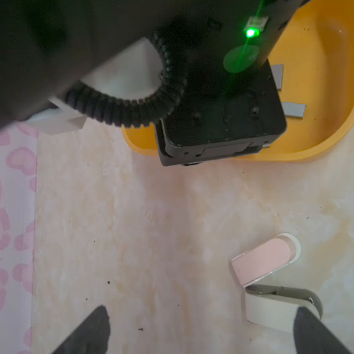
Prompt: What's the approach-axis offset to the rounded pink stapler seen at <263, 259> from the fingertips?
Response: 3.8 in

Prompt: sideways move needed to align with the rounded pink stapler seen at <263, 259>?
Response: Right: 2.3 in

